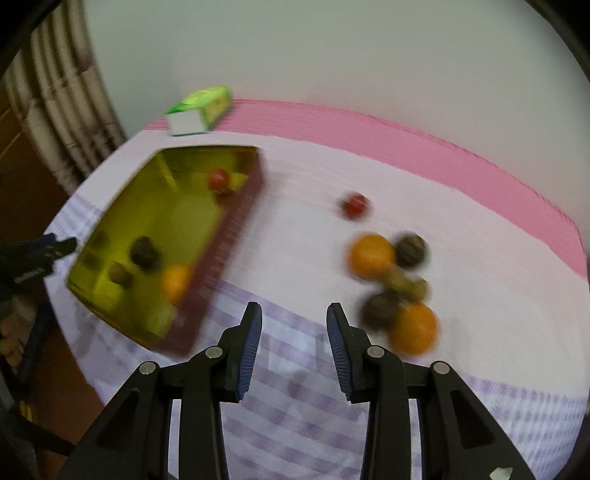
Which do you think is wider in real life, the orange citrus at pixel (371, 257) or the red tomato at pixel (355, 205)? the orange citrus
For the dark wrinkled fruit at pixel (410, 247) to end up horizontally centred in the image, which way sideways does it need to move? left
